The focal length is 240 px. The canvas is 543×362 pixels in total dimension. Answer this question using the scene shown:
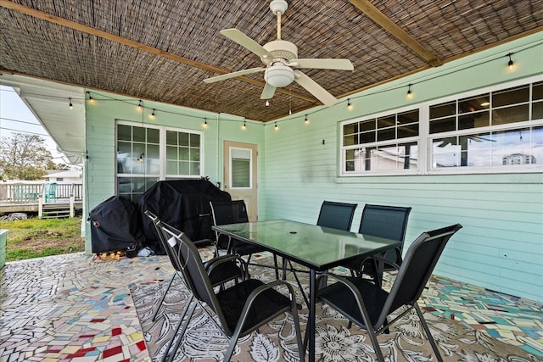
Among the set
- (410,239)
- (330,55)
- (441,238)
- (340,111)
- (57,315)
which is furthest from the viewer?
(340,111)

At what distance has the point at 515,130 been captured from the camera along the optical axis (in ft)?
8.67

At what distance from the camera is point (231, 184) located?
5.72 m

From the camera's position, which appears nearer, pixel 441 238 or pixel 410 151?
pixel 441 238

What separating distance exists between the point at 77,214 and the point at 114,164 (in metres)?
6.52

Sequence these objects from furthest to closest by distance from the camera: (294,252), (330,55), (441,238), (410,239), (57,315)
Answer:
(410,239), (330,55), (57,315), (294,252), (441,238)

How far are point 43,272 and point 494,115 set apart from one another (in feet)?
19.9

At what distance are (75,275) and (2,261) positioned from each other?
3.66ft

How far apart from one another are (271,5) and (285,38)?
60 cm

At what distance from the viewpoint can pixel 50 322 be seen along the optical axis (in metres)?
2.07

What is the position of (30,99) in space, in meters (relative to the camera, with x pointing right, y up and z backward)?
(-4.22, 1.43, -4.14)

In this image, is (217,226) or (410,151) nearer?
(217,226)

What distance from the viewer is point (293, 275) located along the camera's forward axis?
313 cm

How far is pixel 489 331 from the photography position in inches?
77.2

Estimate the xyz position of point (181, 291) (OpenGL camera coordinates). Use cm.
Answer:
(-103, -126, -270)

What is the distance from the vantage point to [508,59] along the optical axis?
103 inches

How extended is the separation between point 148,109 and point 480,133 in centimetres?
532

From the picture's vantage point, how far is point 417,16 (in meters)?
2.25

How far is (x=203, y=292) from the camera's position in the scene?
142 cm

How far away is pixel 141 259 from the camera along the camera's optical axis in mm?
3764

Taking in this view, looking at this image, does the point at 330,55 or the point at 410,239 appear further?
the point at 410,239

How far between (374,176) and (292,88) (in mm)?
2006

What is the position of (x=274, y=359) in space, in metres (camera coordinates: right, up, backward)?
(0.02, -1.24, -1.65)
